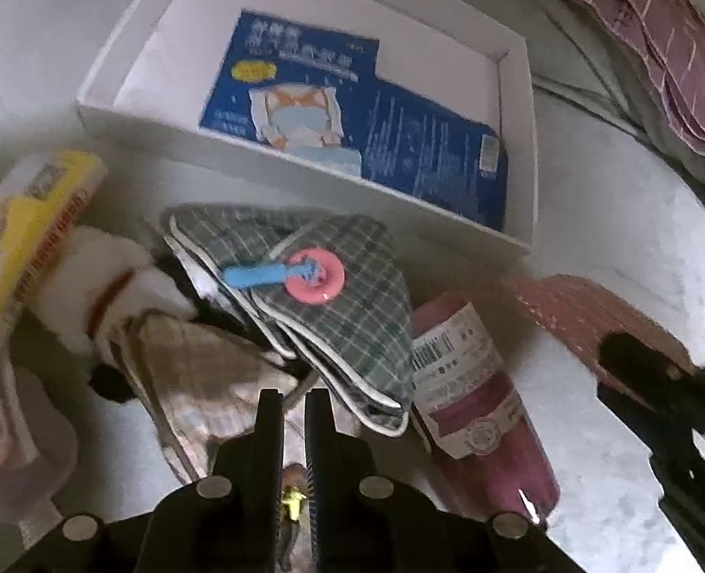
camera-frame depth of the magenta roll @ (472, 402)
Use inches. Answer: The camera is separated from the magenta roll @ (472, 402) by 7.5 in.
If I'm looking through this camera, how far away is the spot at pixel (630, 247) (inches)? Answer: The camera is separated from the spot at pixel (630, 247) by 13.8 in.
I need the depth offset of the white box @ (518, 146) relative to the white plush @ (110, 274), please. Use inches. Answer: The difference in camera distance, the white box @ (518, 146) minus the white plush @ (110, 274), is 4.7 in.
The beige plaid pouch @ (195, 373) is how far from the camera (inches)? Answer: The beige plaid pouch @ (195, 373) appears at a camera distance of 5.7 in.
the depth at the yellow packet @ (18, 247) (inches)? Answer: The camera sees the yellow packet @ (18, 247) at a depth of 5.5 in.
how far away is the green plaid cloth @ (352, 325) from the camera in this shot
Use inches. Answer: In this image, the depth of the green plaid cloth @ (352, 325) is roughly 6.6 in.
